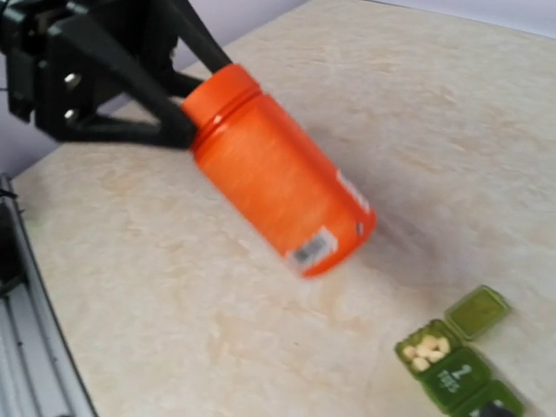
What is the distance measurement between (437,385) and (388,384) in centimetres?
4.2

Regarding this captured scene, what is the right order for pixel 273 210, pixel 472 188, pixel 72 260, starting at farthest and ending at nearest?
1. pixel 72 260
2. pixel 472 188
3. pixel 273 210

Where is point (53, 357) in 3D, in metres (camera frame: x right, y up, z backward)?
(-0.208, -0.141, -0.382)

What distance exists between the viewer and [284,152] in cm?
20.5

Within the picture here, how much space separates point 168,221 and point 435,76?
1.244 ft

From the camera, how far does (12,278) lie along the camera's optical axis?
0.467 metres

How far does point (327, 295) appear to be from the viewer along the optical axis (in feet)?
1.164

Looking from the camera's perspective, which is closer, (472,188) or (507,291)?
(507,291)

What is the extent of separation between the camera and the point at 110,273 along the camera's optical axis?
17.47 inches

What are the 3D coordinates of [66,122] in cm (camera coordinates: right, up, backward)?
(-10.4, 4.3, -20.8)

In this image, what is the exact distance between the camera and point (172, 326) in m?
0.374

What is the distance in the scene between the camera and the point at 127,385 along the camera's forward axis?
1.121 ft

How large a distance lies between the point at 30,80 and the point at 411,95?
1.458 ft

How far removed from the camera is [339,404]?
288 mm

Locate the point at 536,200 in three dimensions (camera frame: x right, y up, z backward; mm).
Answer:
(234, 8, -361)

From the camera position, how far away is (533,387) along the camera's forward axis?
0.255 meters

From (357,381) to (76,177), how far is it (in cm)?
49.1

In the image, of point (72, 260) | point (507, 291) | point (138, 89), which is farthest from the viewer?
point (72, 260)

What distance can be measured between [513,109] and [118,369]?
48.2cm

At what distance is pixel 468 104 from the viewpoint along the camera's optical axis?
482 mm

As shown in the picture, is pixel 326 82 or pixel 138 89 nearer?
pixel 138 89

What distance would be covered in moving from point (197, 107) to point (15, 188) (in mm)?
582

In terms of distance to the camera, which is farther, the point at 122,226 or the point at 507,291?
the point at 122,226
